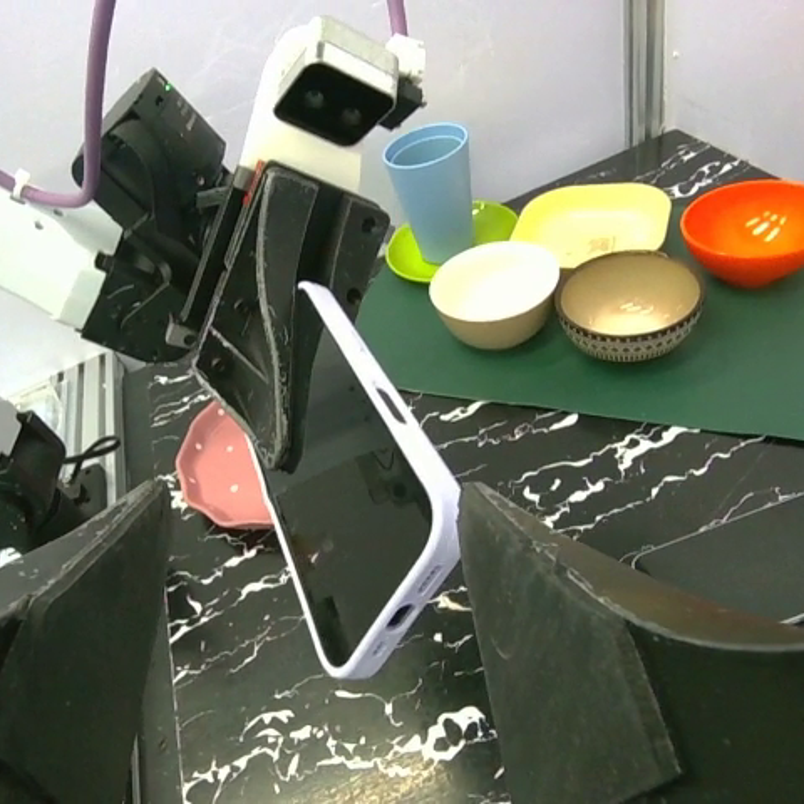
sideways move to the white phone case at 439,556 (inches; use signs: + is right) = 1.3
